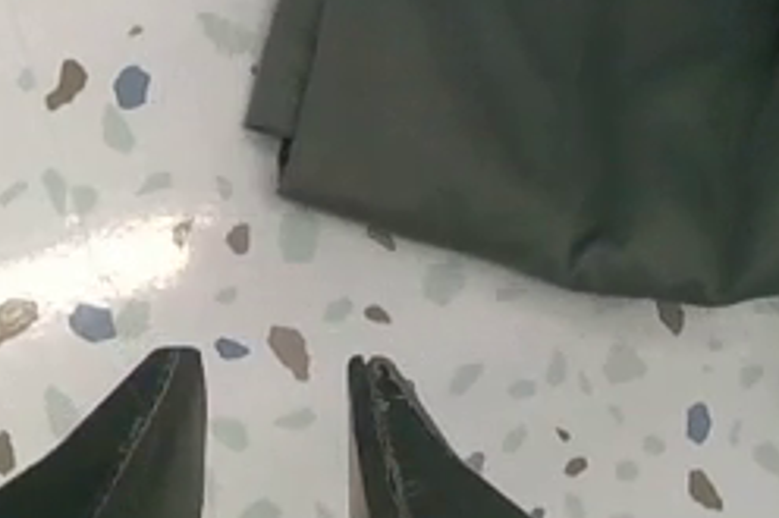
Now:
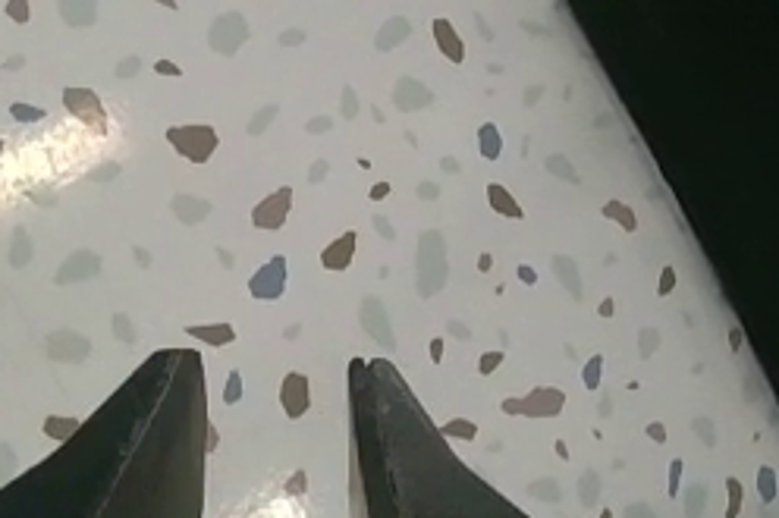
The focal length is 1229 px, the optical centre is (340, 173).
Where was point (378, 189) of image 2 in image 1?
[573, 464]
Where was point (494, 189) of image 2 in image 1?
[696, 476]
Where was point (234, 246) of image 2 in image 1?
hidden
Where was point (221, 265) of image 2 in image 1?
out of view
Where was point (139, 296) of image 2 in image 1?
out of view
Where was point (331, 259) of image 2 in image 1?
out of view
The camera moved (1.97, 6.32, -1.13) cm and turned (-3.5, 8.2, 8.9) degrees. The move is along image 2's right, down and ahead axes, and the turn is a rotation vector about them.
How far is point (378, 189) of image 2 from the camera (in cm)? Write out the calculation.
In image 1: (573, 464)
Lens distortion: small
Without the rotation = (573, 464) rotated by (3.5, -8.2, -8.9) degrees = (428, 357)
Disparity in y = 357 − 189 = 168 px
Pixels from centre = 357 − 173 = 184 px
Depth = (focal length × move down − pixels from centre × move ahead) ÷ disparity = (1229 × 6.32 − 184 × (-1.13)) ÷ 168 = (7767.28 − (-207.92)) ÷ 168 = 7975.2 ÷ 168 = 47.5 cm
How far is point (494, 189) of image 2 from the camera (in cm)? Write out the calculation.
In image 1: (696, 476)
Lens distortion: small
Without the rotation = (696, 476) rotated by (3.5, -8.2, -8.9) degrees = (544, 347)
Disparity in y = 347 − 189 = 158 px
Pixels from centre = 347 − 173 = 174 px
Depth = (focal length × move down − pixels from centre × move ahead) ÷ disparity = (1229 × 6.32 − 174 × (-1.13)) ÷ 158 = (7767.28 − (-196.62)) ÷ 158 = 7963.9 ÷ 158 = 50.4 cm
